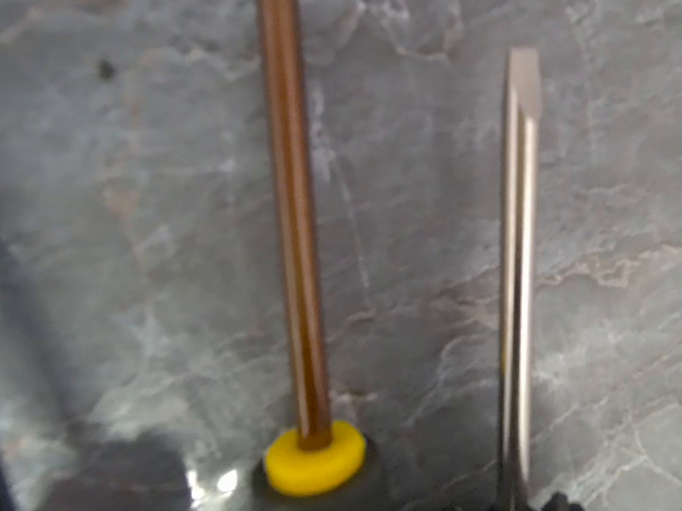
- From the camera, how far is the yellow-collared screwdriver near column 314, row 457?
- 8.1 centimeters
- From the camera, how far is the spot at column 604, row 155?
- 7.7 centimeters
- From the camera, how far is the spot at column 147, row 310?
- 8.4 centimeters
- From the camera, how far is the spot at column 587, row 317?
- 8.6 centimeters
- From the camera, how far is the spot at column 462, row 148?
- 7.7 centimeters
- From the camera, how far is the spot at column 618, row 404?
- 9.2 centimeters
